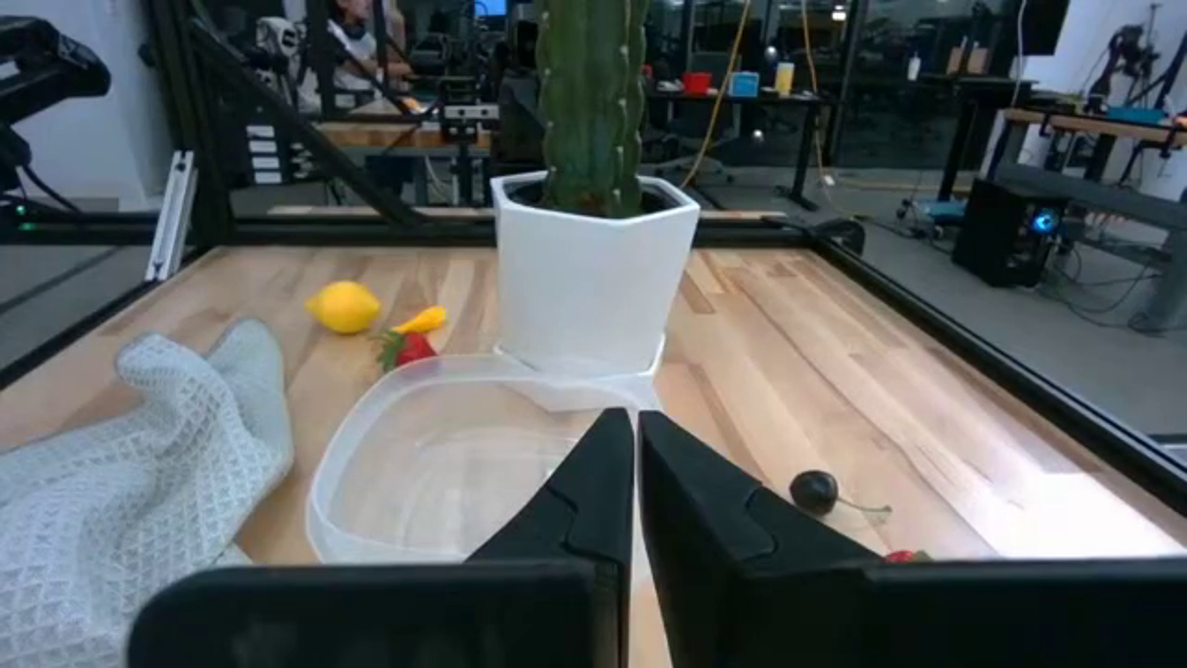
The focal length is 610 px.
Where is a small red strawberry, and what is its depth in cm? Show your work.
Position in the image: (405, 346)
Opposite edges: (380, 353), (424, 339)
Size in the image = sqrt((424 - 380)**2 + (353 - 339)**2) = 46 px
True size ~ 3.4 cm
Distance from the camera = focal length * true size / size in the image = 610 * 3.4 / 46 = 45.1 cm
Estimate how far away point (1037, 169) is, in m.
3.419
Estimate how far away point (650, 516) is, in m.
0.094
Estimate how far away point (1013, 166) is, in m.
3.454
